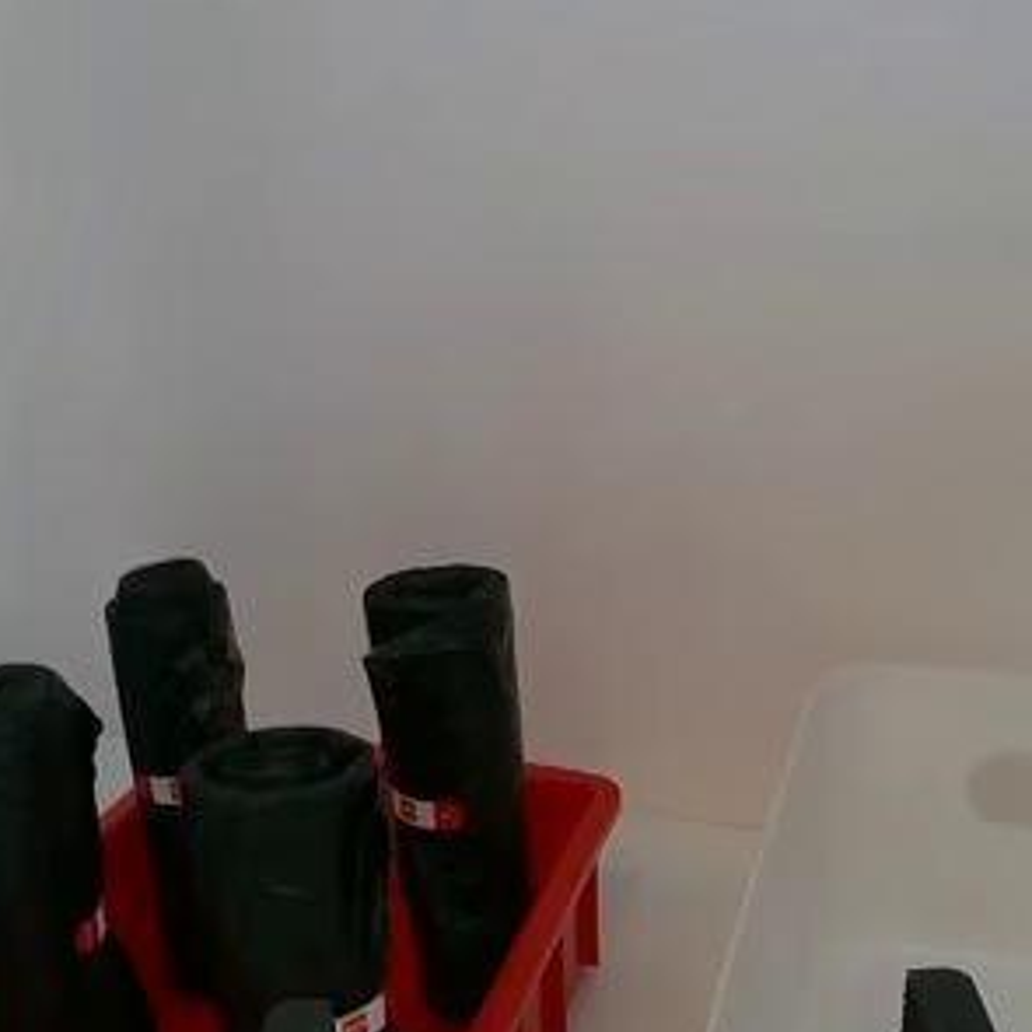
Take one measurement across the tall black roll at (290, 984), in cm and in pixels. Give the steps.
Actual size ~ 4.0 cm
Endpoints: (222, 996), (384, 970)
Size in pixels = sqrt((384 - 222)**2 + (996 - 970)**2) = 164 px
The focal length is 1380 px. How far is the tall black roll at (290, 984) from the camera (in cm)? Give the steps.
Distance = focal length * actual size / size in pixels = 1380 * 4.0 / 164 = 33.7 cm
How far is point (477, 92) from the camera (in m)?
0.53
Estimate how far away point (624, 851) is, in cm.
59.5
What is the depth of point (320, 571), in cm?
62.9
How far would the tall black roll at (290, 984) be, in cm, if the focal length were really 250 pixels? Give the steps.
Distance = focal length * actual size / size in pixels = 250 * 4.0 / 164 = 6.1 cm
